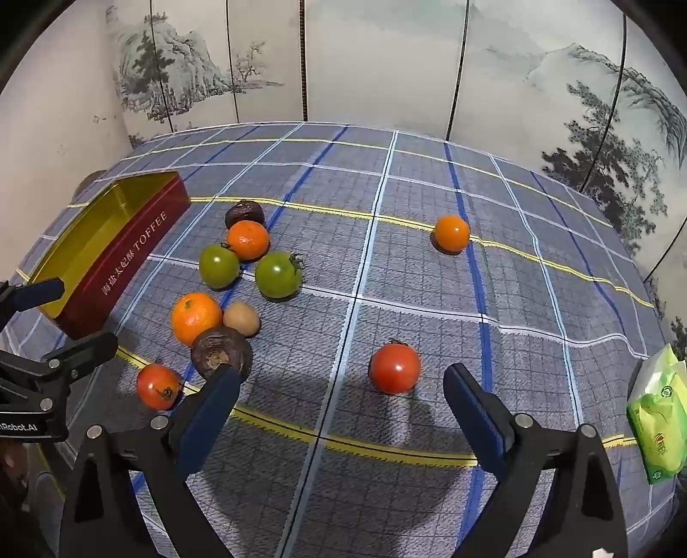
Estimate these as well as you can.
Operator: width of the red tomato? Tell me briefly.
Robot: The red tomato is approximately 32 millimetres in width.
Operator: Any idea how far the blue plaid tablecloth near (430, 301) is from the toffee tin near (129, 253)? Reply in plain English.
Robot: Straight-line distance, the blue plaid tablecloth to the toffee tin: 299 millimetres.
Operator: Which is further into the scene, the red tomato or the blue plaid tablecloth? Use a full sentence.
Robot: Checking the red tomato against the blue plaid tablecloth, the farther from the camera turns out to be the blue plaid tablecloth.
